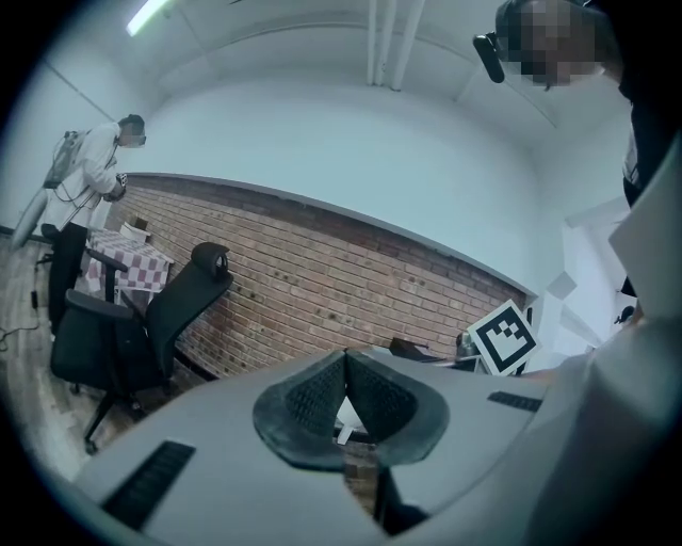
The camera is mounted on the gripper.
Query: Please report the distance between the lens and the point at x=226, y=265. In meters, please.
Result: 0.835 meters, roughly.
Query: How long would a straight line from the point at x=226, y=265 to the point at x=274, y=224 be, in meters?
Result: Best guess: 0.387 meters.
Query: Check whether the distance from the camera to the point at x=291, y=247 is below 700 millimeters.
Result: Nope.
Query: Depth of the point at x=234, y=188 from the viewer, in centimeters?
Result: That's 100.1 centimeters.
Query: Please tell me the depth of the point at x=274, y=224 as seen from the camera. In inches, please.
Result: 38.3 inches.
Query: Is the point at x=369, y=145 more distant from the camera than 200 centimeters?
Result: Nope.
